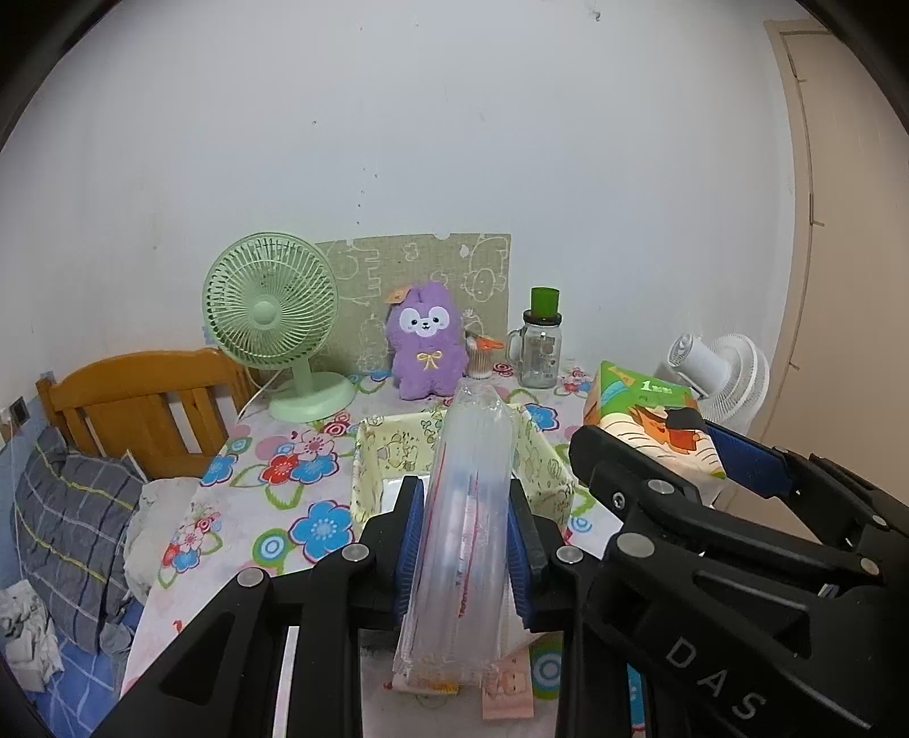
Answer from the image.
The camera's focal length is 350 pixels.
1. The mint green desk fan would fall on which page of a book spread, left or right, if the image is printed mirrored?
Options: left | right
right
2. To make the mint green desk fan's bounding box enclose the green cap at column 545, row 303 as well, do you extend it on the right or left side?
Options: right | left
right
